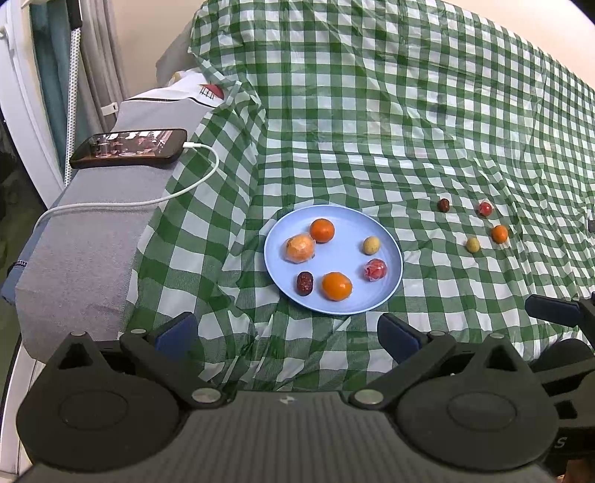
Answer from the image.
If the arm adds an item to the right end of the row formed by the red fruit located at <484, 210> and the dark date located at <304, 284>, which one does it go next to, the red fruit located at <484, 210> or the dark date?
The red fruit
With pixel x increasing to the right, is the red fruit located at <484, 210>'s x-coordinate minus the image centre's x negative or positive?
Positive
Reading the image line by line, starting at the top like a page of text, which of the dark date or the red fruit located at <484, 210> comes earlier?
The red fruit
